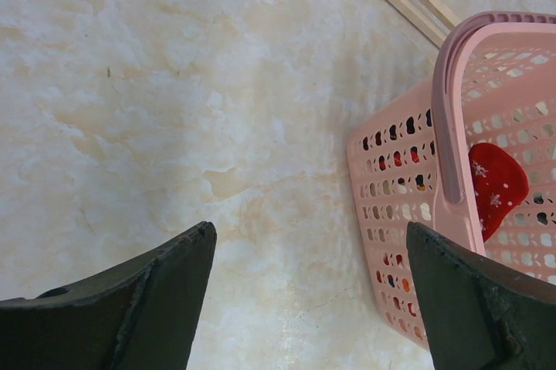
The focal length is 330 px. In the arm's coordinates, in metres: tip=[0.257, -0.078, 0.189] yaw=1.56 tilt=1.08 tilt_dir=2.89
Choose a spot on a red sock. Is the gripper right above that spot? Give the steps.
Red sock: pixel (500, 186)
Where the gripper would land: (233, 233)
Error right in the image ≈ 0.261 m
Error up in the image ≈ 0.049 m
Image right, in the arm's axes = (cos(yaw), sin(yaw)) = (cos(1.56), sin(1.56)) = (0.011, 1.000)
Image up, in the arm's axes = (-sin(yaw), cos(yaw)) = (-1.000, 0.011)
Move = error right · image right + error up · image up = 0.261 · (0.011, 1.000) + 0.049 · (-1.000, 0.011) = (-0.046, 0.262) m
Target = tip + move = (0.257, -0.078) + (-0.046, 0.262) = (0.211, 0.184) m
Length of the move = √((-0.046)² + 0.262²) = 0.266 m
Lined up (within 0.02 m)? 0.266 ≥ 0.02, so no
